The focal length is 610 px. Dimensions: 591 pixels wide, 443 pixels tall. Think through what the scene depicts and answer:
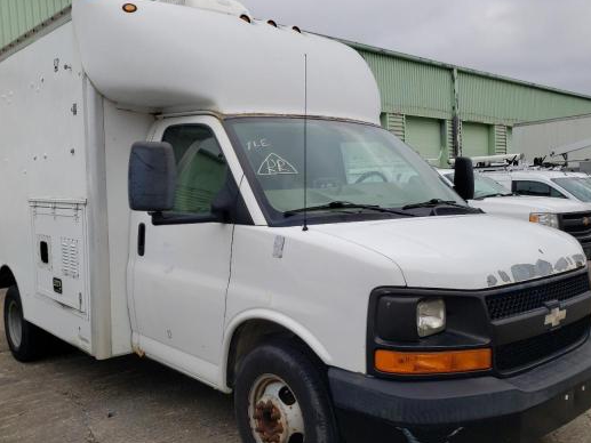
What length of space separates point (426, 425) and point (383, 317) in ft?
1.61

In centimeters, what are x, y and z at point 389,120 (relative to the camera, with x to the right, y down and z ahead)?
(279, -301, 1818)

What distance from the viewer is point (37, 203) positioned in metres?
5.03

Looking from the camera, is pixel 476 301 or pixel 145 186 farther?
pixel 145 186

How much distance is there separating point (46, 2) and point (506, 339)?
10533 mm

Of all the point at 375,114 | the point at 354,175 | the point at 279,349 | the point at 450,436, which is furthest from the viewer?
the point at 375,114

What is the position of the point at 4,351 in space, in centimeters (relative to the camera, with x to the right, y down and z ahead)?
(-305, 136, 635)

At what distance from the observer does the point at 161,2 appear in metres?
4.20

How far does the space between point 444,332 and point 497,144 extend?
892 inches

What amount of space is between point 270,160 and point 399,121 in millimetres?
15536

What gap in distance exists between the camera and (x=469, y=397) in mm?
2656

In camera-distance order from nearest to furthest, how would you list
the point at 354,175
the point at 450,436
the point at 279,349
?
the point at 450,436 < the point at 279,349 < the point at 354,175

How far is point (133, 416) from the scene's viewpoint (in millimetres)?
4423

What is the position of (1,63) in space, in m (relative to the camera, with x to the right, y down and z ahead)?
(-2.73, -1.47, 5.65)

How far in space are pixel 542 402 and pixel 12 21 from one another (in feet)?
34.6

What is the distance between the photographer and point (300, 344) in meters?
3.17

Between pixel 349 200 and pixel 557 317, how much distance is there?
1281 millimetres

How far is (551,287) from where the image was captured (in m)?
3.16

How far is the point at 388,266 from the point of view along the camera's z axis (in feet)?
8.99

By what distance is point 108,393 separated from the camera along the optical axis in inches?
194

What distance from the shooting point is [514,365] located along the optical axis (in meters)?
2.91

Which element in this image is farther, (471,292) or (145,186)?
(145,186)

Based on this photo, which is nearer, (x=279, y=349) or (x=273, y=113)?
(x=279, y=349)
